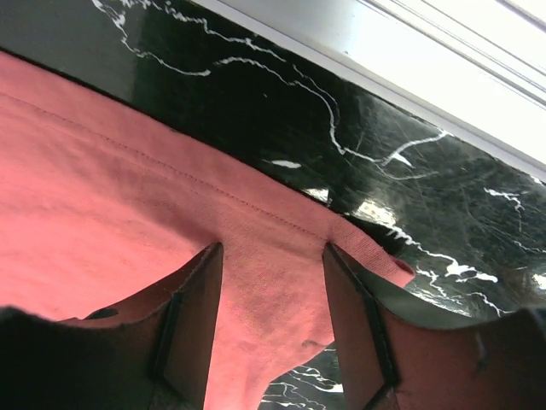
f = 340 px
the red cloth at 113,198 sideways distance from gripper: 6.8 centimeters to the left
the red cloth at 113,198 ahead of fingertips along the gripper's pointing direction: 1.4 centimeters
